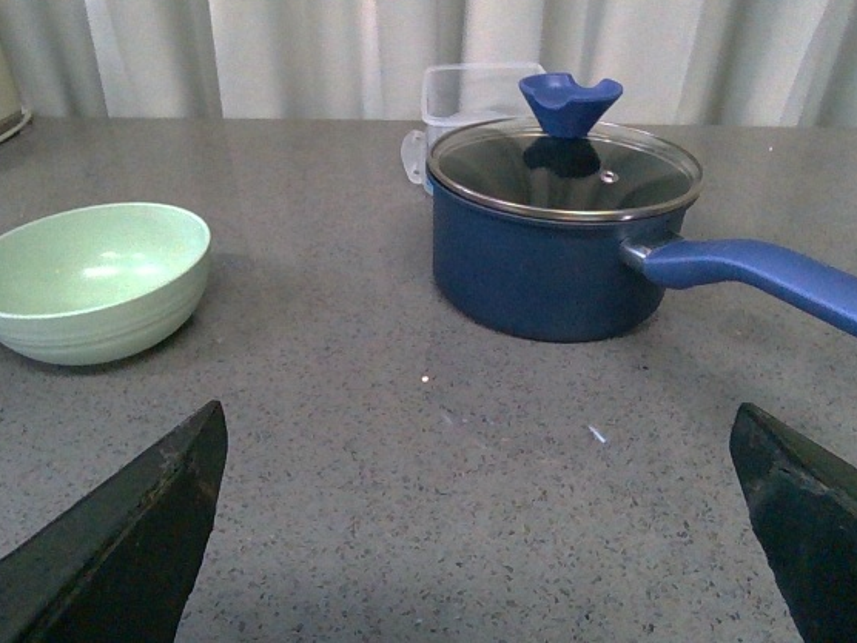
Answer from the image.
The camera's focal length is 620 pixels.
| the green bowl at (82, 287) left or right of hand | left |
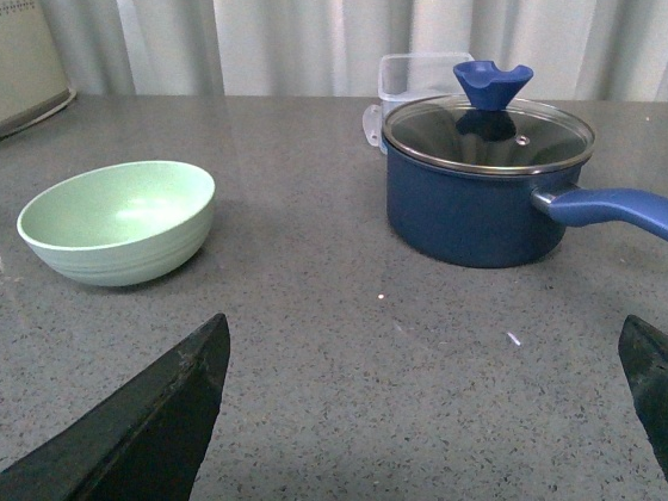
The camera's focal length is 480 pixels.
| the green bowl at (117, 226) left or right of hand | left |
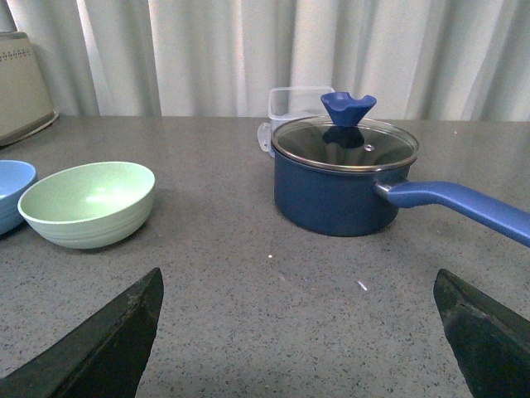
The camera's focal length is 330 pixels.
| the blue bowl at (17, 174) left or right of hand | left |
